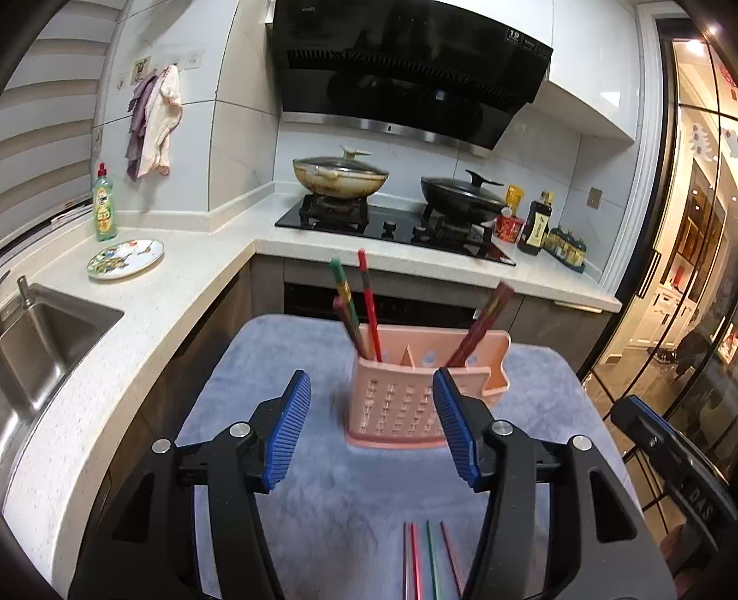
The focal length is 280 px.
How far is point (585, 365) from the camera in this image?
99.7cm

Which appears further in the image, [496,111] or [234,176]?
[496,111]

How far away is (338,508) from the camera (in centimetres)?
24.5

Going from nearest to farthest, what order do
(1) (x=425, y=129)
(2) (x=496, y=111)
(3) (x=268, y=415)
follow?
(3) (x=268, y=415), (2) (x=496, y=111), (1) (x=425, y=129)

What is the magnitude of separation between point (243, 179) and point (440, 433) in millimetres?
913

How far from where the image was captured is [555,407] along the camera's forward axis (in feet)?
1.32

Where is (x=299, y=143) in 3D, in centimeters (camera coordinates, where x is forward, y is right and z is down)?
(106.4, -30.2, -67.3)

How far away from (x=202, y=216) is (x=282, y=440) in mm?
742

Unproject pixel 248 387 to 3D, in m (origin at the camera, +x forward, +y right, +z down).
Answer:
(0.371, -0.176, 0.127)

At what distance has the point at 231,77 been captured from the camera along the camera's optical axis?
509 millimetres

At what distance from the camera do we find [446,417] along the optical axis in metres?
0.09

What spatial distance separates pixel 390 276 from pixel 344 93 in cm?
73.9

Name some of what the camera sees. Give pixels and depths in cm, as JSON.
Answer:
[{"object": "blue-grey cloth", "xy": [286, 351], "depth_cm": 45.2}, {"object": "pink holder", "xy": [397, 406], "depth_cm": 28.5}]

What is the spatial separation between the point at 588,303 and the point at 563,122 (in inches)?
36.00

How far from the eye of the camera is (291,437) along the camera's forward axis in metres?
0.09

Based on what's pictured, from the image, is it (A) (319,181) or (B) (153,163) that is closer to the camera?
(B) (153,163)

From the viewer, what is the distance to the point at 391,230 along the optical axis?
0.84 m

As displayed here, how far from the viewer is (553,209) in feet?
3.97
